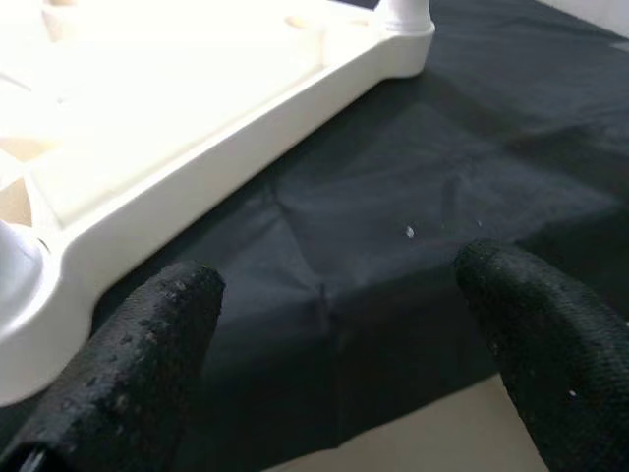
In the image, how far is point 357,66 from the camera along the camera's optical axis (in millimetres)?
286

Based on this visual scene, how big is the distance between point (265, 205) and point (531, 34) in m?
0.362

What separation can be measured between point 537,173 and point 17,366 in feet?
0.904

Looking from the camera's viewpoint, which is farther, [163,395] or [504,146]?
[504,146]

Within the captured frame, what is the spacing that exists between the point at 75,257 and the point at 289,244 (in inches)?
3.68

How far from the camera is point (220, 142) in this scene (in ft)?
0.666

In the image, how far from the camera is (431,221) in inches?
8.51

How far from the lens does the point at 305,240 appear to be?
205 millimetres

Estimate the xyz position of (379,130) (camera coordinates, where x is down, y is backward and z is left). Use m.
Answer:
(-0.073, -0.279, -0.042)

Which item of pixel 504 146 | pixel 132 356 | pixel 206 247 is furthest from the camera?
pixel 504 146

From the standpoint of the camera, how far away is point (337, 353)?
18.9 centimetres

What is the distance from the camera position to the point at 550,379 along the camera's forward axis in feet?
0.226

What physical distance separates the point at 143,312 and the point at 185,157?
0.446 feet

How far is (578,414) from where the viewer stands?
6.2cm

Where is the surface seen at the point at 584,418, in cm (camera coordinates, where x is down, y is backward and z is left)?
(2.8, -6.1, -4.0)

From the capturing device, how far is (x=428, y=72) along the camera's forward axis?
0.343 m

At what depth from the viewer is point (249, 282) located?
0.186m

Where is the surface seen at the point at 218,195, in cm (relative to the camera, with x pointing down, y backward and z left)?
(-2.2, -21.8, 5.5)

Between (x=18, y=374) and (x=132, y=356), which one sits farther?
(x=18, y=374)

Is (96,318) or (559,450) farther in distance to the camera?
(96,318)

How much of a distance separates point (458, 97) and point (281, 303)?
0.229m

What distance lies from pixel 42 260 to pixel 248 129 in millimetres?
116

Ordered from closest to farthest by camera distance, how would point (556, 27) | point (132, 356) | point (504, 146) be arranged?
point (132, 356), point (504, 146), point (556, 27)
